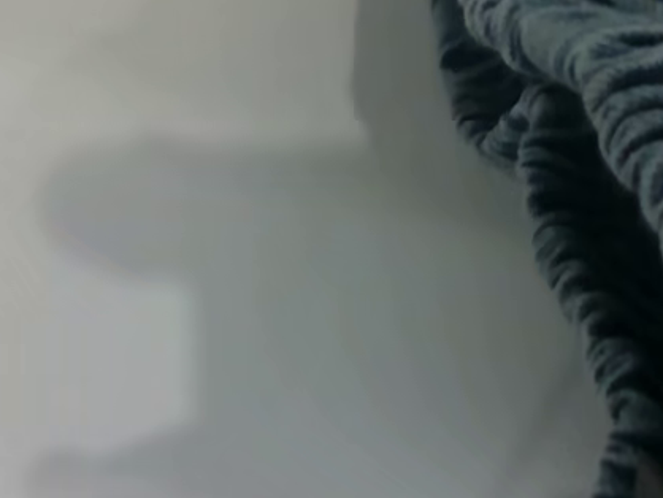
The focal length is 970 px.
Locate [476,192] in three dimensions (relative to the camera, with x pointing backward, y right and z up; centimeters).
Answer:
(-23.8, 3.6, 1.4)

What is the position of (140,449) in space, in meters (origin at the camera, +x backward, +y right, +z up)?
(-0.228, -0.045, -0.047)

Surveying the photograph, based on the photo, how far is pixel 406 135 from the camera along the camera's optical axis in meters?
0.237

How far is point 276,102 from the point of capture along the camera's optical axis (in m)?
0.234

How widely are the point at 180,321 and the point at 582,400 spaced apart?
0.333 ft

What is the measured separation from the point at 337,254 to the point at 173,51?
0.198 feet

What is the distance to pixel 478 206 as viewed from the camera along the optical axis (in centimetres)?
23.8

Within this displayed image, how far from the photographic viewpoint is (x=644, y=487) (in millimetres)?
112

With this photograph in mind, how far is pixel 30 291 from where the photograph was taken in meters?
0.226

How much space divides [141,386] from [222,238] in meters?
0.040

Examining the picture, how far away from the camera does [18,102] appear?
22.7 centimetres

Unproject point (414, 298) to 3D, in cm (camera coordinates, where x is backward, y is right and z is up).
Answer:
(-23.6, 2.0, -1.2)

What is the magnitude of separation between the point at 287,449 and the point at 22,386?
0.206ft

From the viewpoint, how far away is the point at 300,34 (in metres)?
0.235

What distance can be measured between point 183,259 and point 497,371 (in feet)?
0.267

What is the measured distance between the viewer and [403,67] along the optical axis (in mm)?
237

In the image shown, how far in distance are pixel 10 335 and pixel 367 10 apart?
0.371 ft

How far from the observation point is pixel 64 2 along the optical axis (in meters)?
0.229
